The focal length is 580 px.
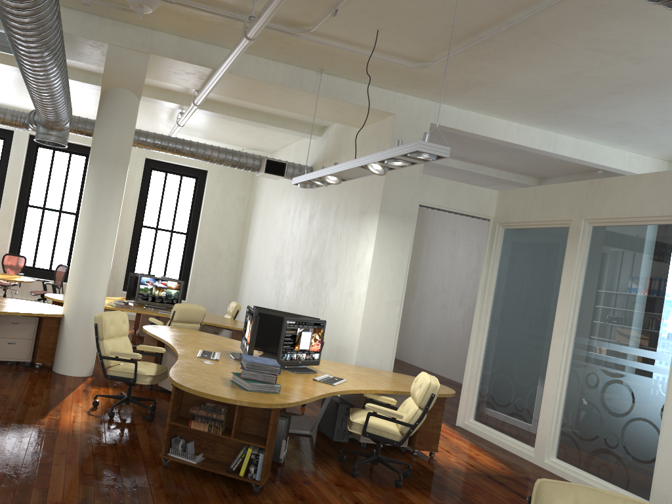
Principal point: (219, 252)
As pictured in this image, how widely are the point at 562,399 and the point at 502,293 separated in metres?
1.73

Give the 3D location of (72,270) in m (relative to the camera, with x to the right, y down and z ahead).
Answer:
(-1.88, 0.24, 7.45)

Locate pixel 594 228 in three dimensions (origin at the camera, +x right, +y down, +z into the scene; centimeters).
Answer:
(434, -28, 675)

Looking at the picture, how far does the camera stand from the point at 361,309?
7.98 meters

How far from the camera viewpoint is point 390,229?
26.2ft

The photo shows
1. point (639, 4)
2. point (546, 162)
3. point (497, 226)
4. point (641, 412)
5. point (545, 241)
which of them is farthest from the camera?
point (546, 162)

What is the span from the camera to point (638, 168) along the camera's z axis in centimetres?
888

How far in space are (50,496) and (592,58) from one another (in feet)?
21.3

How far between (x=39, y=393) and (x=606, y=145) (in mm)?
8707

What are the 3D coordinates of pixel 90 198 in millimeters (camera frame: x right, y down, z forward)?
(-1650, -681, 7413)

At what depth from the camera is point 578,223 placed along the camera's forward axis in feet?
22.6

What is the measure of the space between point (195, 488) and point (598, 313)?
5.00 m

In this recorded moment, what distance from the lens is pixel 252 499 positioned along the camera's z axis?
441cm

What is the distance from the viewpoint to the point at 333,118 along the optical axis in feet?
28.5

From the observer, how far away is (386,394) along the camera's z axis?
20.8 ft

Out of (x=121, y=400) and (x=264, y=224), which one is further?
(x=264, y=224)

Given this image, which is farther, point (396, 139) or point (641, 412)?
point (396, 139)

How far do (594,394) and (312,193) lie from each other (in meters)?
5.46

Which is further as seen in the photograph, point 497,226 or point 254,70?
point 497,226

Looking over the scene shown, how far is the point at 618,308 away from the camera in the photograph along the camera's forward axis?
20.6 feet

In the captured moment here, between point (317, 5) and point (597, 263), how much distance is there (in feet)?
14.1

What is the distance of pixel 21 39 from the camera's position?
197 inches

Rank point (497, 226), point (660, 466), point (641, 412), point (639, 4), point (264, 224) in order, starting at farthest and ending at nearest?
point (264, 224)
point (497, 226)
point (641, 412)
point (660, 466)
point (639, 4)
